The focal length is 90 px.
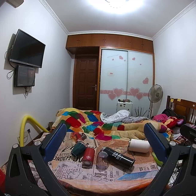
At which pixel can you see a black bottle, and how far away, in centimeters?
[118, 157], 41.0 centimeters

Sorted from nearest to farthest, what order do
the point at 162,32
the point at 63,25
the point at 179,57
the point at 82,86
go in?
the point at 179,57
the point at 162,32
the point at 63,25
the point at 82,86

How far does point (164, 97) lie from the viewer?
1746 millimetres

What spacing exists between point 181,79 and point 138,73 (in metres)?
1.24

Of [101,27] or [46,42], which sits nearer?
[46,42]

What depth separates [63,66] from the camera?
240.1 centimetres

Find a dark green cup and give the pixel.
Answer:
(78, 149)

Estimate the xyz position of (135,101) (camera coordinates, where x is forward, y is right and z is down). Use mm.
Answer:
(2348, 1011, 96)

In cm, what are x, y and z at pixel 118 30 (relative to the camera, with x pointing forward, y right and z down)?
(197.8, 51.6, -185.4)

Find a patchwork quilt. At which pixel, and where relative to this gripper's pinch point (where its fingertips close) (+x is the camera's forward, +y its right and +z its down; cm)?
[89, 122], offset (104.8, -11.7, 28.2)

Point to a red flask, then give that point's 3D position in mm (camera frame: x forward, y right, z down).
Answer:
[88, 156], at (426, -57, 311)

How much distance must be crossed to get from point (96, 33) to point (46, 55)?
1.53m

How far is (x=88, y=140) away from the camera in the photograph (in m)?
0.74

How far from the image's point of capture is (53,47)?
1701 millimetres

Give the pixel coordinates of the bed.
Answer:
(120,183)

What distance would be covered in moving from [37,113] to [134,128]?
1.58 metres

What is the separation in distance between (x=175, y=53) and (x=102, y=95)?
80.05 inches

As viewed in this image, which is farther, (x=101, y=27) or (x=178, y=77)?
(x=101, y=27)

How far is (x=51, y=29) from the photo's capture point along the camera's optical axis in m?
1.40

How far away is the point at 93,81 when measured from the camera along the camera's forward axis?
9.888 ft

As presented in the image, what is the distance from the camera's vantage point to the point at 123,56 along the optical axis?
2.24 meters

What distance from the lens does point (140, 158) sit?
43.1 centimetres

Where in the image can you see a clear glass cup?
[103, 159]
